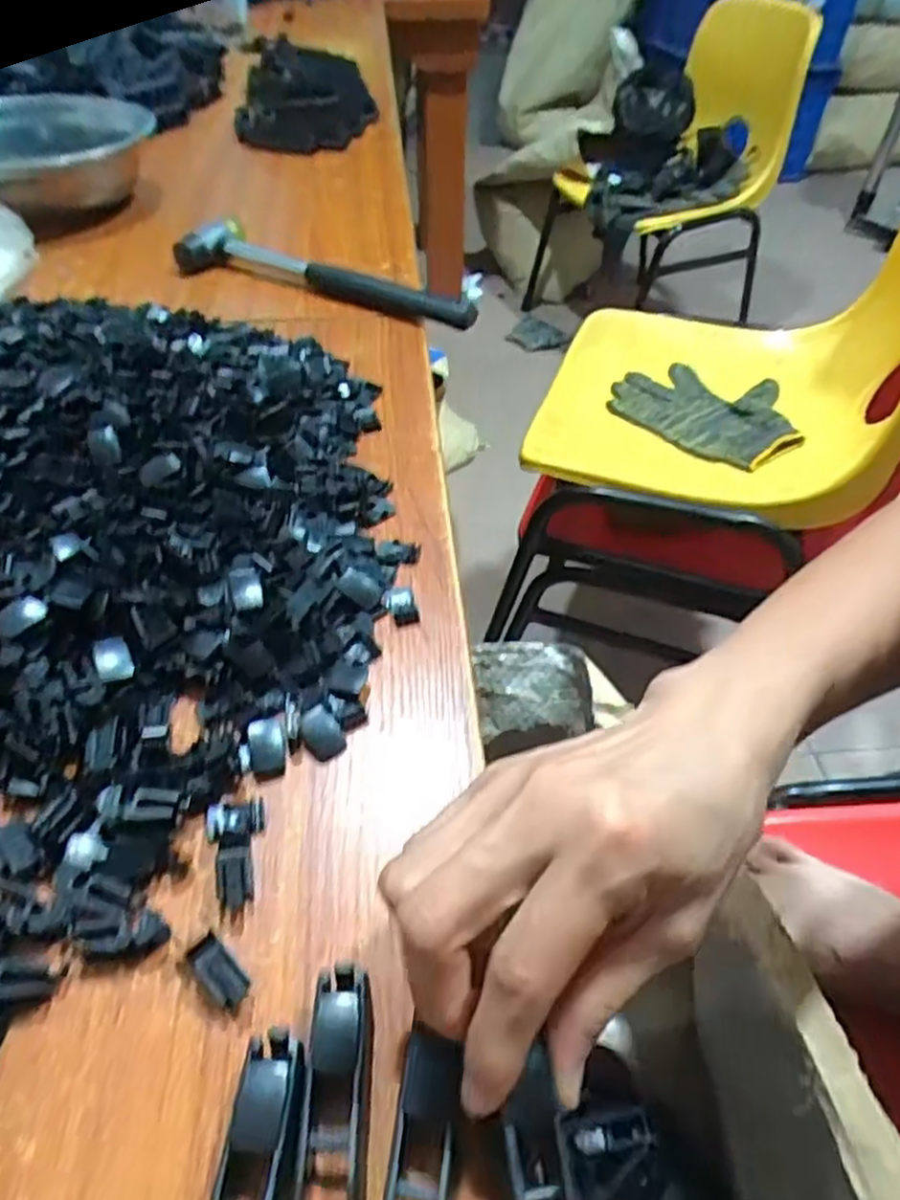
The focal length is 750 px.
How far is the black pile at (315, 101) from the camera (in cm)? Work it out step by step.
Opposite edges: (235, 111), (378, 111)
Physical size ~ 15.8 cm
Size in pixels = 378 - 235 = 143 px
Distance from the camera = focal length * physical size / size in pixels = 750 * 15.8 / 143 = 82.9 cm
